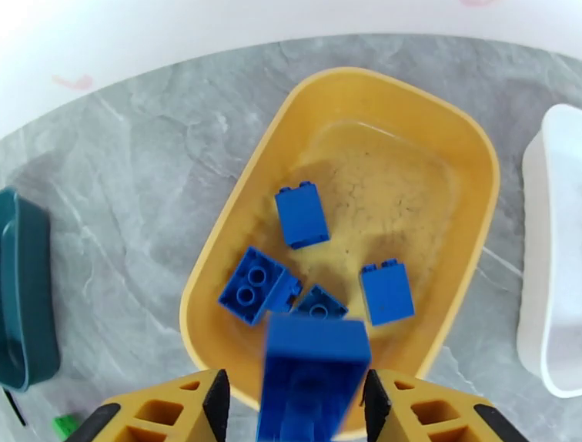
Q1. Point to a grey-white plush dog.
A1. no grey-white plush dog in this image

Q2. yellow tray visible?
A2. yes

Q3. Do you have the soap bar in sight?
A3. no

Q4. Estimate depth: the blue bricks at pixel column 301, row 215.
A4. 23.5 centimeters

